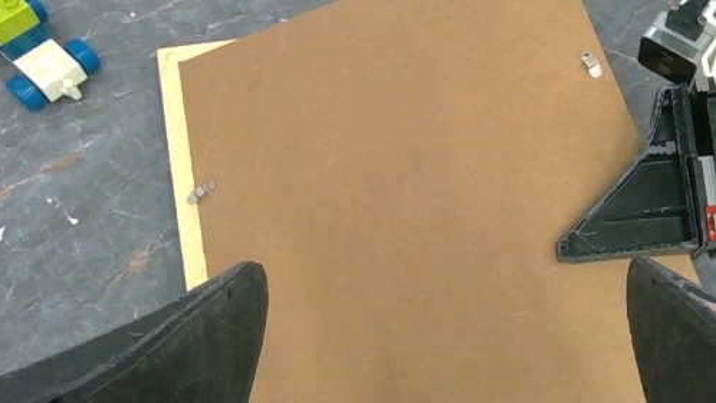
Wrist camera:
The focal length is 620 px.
- What direction, left or right, puts the gripper in line with the toy brick car @ x=5, y=12? Tell me briefly.
- The answer is left.
- What is the Euclidean distance from the gripper fingertips to the small metal clip @ x=588, y=58? Round it. Tell me briefly.
- 30 cm in a straight line.
- The gripper must shift which way to line up with the brown board @ x=410, y=134, left or right? Tell me briefly.
- My answer: left.
- How far does the TCP still need to travel forward to reach the level of the toy brick car @ x=5, y=12? Round it. Tell me briefly.
- 29 cm along the approach axis.
